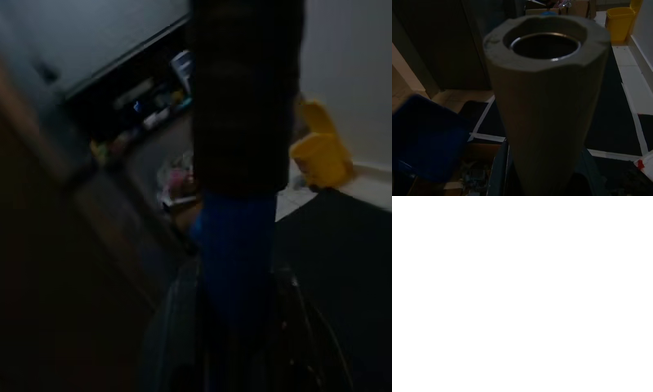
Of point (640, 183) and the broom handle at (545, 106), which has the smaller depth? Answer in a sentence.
In this photo, of point (640, 183) and the broom handle at (545, 106), the one closer to the camera is the broom handle at (545, 106).
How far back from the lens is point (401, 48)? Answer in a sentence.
Point (401, 48) appears at a camera distance of 107.3 cm.
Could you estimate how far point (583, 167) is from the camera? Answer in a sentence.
Measured from the camera, point (583, 167) is 6.8 cm away.
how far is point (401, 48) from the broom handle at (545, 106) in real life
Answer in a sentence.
Between the broom handle at (545, 106) and point (401, 48), the distance is 133.4 cm.
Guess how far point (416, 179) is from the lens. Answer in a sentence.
From the viewpoint of this photo, point (416, 179) is 68.9 cm away.
